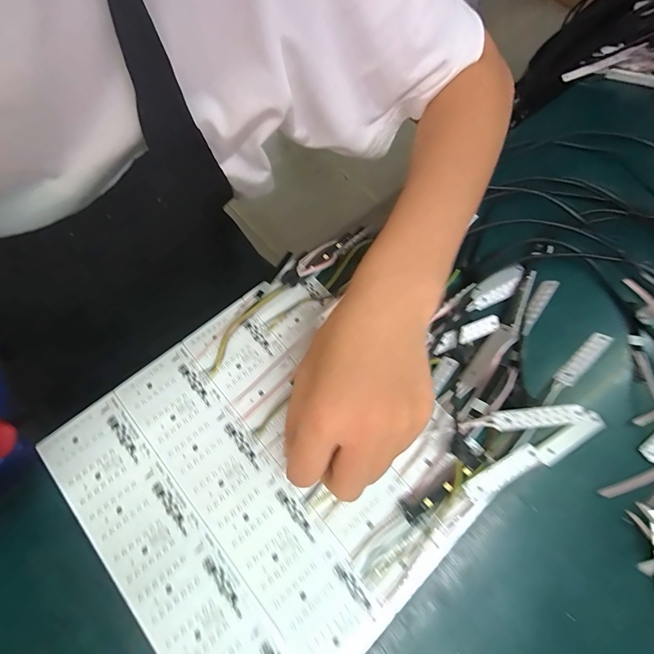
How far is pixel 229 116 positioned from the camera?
20.2 cm

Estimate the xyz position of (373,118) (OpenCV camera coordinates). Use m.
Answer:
(0.034, -0.152, 0.259)

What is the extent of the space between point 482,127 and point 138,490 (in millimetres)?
344

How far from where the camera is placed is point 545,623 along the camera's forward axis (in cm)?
21.6

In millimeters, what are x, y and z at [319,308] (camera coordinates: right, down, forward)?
(-6, -15, 287)

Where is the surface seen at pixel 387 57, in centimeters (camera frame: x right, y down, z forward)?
(3.7, -16.4, 21.6)

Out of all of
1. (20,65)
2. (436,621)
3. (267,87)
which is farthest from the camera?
(436,621)

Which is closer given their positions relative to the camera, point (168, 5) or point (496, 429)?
point (168, 5)

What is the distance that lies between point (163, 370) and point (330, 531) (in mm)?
163

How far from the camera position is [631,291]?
11.97 inches

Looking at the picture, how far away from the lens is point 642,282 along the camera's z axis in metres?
0.301

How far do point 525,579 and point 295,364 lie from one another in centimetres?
20.5

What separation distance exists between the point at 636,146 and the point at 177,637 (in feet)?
1.836

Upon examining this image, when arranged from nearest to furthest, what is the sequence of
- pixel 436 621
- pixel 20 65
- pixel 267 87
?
1. pixel 20 65
2. pixel 267 87
3. pixel 436 621

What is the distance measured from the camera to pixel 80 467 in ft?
0.772

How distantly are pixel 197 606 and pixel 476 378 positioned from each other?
233mm

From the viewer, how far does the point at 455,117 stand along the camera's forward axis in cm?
25.6

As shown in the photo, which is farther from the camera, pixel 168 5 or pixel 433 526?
pixel 433 526

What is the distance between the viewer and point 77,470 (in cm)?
23.5

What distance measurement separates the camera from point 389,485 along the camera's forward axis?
0.241 meters

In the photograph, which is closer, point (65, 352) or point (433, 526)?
point (433, 526)

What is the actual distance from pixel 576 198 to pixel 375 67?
23.4cm

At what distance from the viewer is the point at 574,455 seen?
25.0 centimetres
